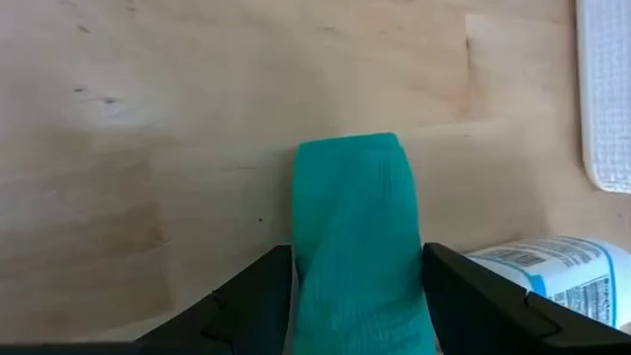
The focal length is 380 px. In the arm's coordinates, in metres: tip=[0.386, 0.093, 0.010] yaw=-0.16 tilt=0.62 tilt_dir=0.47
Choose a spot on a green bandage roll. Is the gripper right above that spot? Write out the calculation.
Green bandage roll: at (358, 262)
Spot straight below the gripper: (364, 267)
Gap right in the picture ≈ -0.007 m
Gap up in the picture ≈ 0.003 m
Picture right, in the arm's axes = (cos(yaw), sin(yaw)) = (cos(-0.16), sin(-0.16)) = (0.987, -0.159)
Picture up, in the arm's axes = (-sin(yaw), cos(yaw)) = (0.159, 0.987)
Move = gap right × picture right + gap up × picture up = -0.007 × (0.987, -0.159) + 0.003 × (0.159, 0.987) = (-0.006, 0.004) m
Target = tip + move = (0.386, 0.093) + (-0.006, 0.004) = (0.380, 0.097) m
Distance to move = √((-0.006)² + 0.004²) = 0.007 m
Lined up (within 0.02 m)? 0.007 < 0.02, so yes
